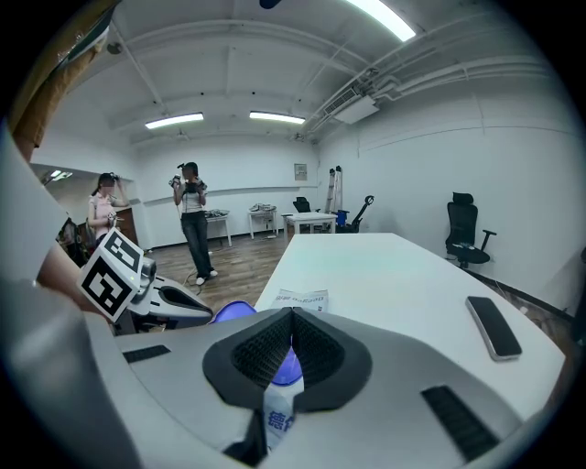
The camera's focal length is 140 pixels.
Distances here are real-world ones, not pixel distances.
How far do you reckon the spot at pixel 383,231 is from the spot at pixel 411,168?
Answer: around 137 centimeters
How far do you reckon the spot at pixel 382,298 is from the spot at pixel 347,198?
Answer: around 365 centimeters
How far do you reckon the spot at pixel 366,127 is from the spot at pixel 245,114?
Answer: around 291 centimeters
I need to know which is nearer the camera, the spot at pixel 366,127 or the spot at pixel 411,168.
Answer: the spot at pixel 411,168
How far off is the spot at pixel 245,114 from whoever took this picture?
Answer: around 264 centimeters
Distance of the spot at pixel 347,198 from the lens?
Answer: around 348 centimeters
